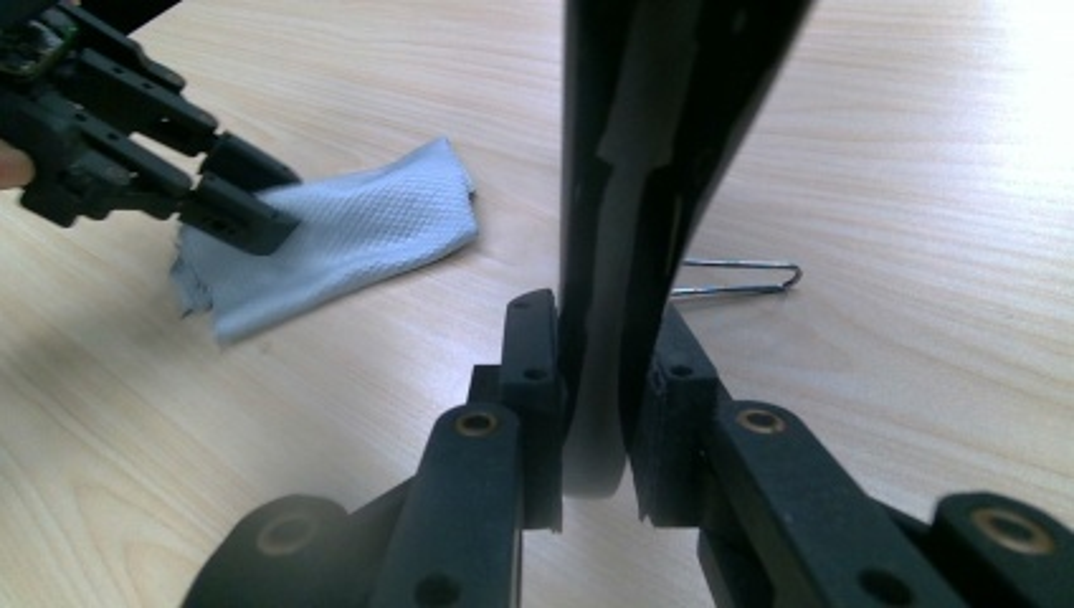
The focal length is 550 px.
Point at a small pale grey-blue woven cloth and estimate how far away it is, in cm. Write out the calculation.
Pixel: (386, 216)
Opposite edges: (180, 294), (469, 178)
Size in the image = sqrt((469 - 180)**2 + (294 - 178)**2) = 311 px
Physical size ~ 14.5 cm
Depth = focal length * physical size / size in the image = 550 * 14.5 / 311 = 25.6 cm
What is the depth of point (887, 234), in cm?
20.4
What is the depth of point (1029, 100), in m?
0.229
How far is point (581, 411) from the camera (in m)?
0.084
